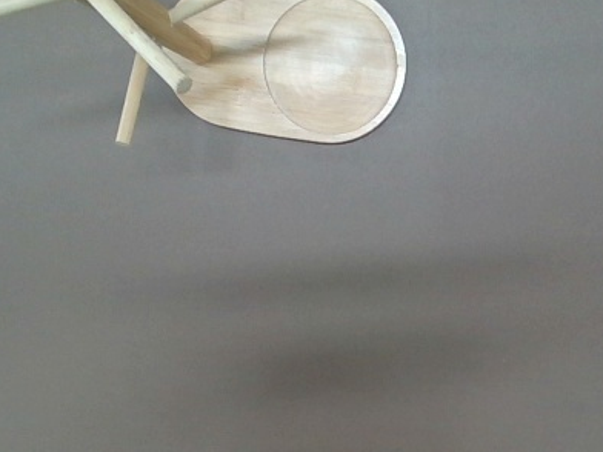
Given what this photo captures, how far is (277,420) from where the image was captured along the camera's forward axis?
602 mm

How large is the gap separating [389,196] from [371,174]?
1.04 inches

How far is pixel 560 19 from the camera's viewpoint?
526mm

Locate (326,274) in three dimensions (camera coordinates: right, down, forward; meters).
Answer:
(0.025, 0.047, 0.577)

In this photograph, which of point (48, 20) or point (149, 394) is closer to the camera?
point (48, 20)

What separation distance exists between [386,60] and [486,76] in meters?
0.091

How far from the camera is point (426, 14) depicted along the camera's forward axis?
53.7 cm

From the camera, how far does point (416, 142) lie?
0.552 metres

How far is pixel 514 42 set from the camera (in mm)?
532

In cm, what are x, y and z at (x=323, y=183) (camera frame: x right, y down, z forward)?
(2.2, -3.9, 56.6)

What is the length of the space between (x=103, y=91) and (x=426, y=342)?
1.257 feet

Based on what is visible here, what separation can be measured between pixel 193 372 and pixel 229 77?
0.944 ft

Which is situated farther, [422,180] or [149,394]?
[149,394]

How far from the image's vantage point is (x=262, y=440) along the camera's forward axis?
607 millimetres

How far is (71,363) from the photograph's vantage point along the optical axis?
24.18 inches

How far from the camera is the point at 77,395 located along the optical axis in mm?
619

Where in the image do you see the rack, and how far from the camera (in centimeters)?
[309, 57], 54.7 centimeters

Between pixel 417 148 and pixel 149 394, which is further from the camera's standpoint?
pixel 149 394
